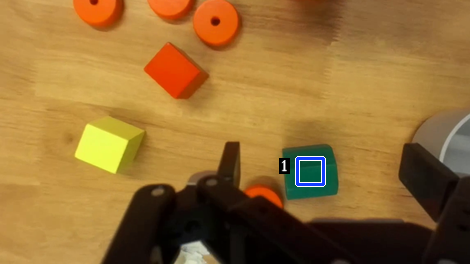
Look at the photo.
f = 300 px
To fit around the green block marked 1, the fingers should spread 38 millimeters.
